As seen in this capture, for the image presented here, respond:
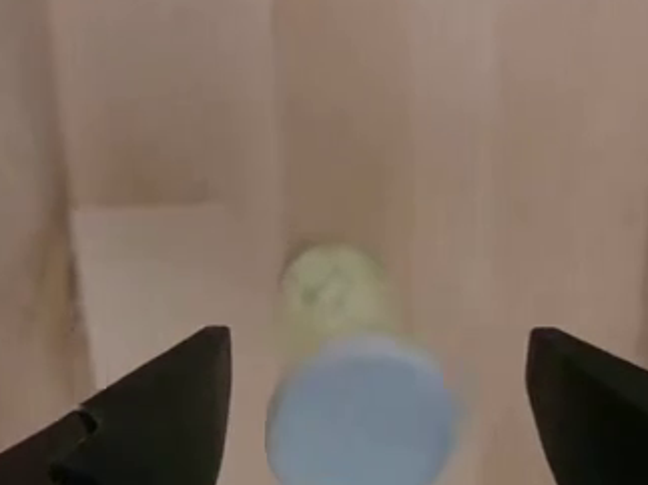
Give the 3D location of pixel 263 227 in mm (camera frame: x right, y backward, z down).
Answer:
(-12, -133, -3)

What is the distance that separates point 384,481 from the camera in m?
0.08

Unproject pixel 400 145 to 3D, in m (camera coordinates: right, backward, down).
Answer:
(0.015, -0.130, -0.019)

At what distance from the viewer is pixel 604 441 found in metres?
0.08

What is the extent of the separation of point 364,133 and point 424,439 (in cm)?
6.5

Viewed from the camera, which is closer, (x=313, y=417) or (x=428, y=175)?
(x=313, y=417)

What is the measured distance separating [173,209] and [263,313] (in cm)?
2.9

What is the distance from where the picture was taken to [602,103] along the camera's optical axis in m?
0.13

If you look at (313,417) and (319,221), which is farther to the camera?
(319,221)

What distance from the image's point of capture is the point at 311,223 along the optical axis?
13.3cm

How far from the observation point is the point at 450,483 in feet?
0.50

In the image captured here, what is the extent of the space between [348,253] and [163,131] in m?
0.04

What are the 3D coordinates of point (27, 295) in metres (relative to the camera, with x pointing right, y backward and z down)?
(-0.061, -0.133, 0.011)

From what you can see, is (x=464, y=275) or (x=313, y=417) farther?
(x=464, y=275)

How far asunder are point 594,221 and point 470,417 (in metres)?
0.05

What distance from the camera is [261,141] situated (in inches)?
5.04

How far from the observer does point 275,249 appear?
0.13 meters

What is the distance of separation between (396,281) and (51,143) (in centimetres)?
7.4

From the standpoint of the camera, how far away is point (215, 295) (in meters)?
0.14

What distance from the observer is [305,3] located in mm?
122

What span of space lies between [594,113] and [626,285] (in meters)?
0.04
